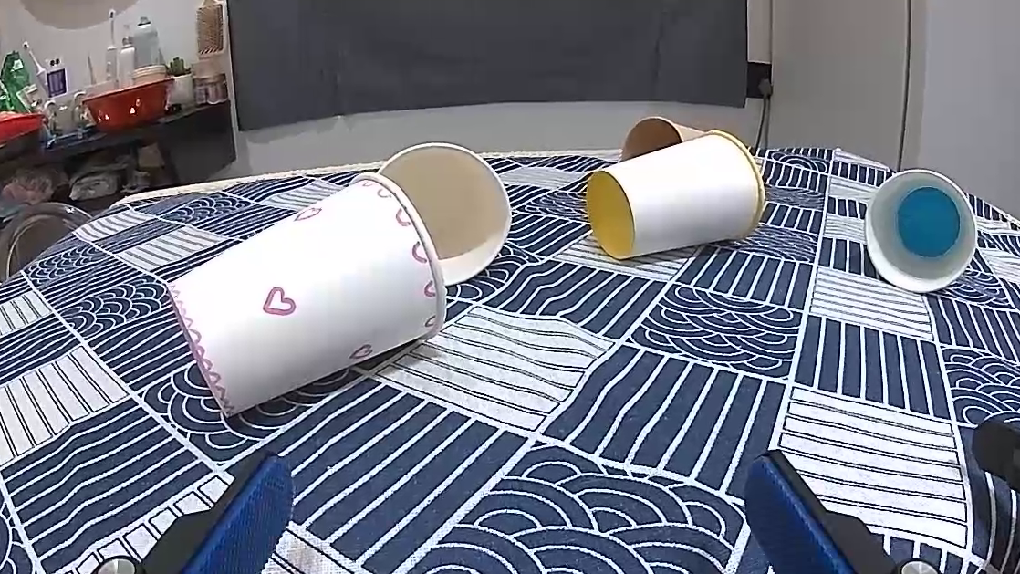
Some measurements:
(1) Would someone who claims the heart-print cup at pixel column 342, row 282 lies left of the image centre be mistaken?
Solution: No.
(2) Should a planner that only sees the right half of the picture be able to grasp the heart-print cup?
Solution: No.
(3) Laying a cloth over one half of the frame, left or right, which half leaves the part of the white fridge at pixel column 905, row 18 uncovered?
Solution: Left.
